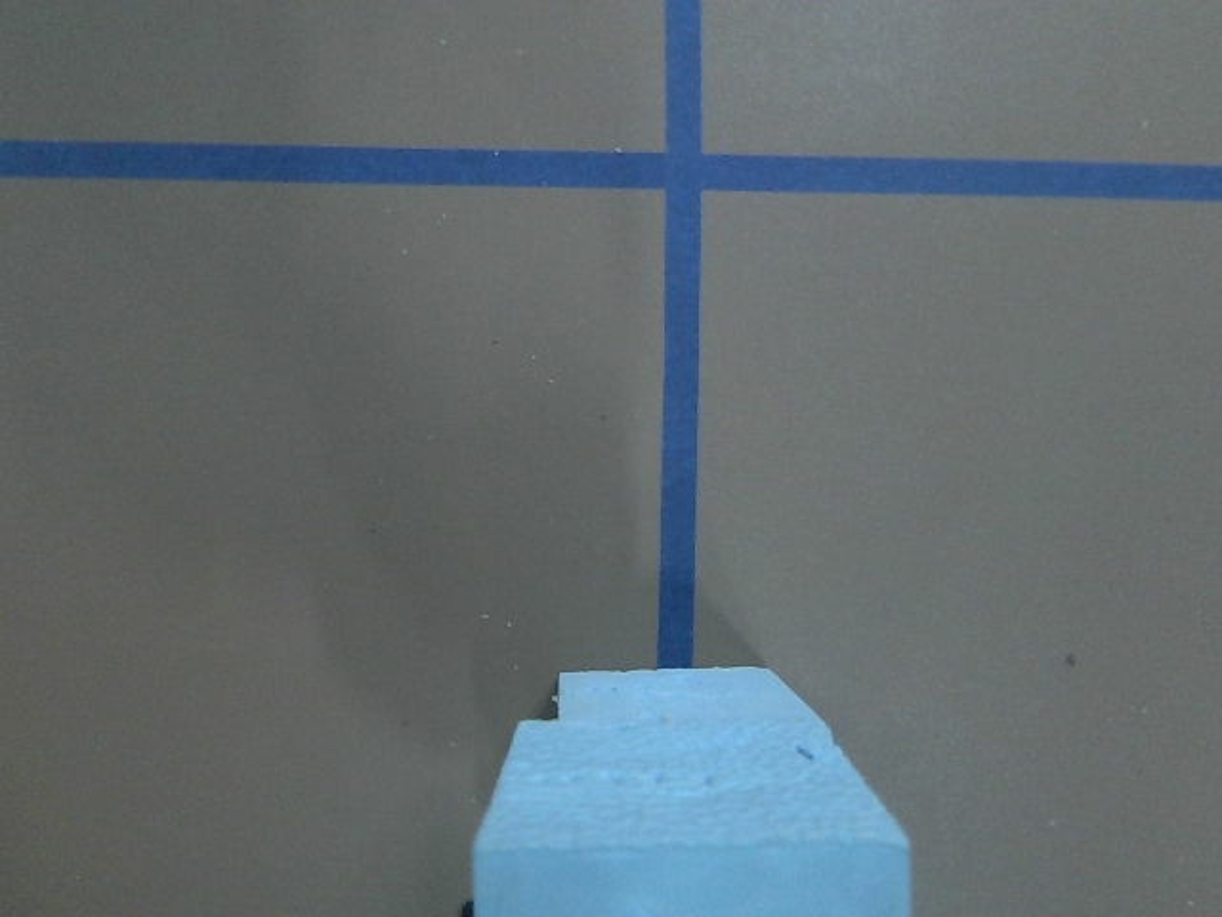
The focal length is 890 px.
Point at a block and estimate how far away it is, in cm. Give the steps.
Pixel: (722, 807)
Opposite edges: (495, 792), (871, 792)
Size in the image = 871 - 495 = 376 px
Physical size ≈ 5.8 cm
Depth = focal length * physical size / size in the image = 890 * 5.8 / 376 = 13.7 cm
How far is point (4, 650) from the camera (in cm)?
24.3
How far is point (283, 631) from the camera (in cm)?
24.6
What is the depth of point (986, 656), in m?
0.252
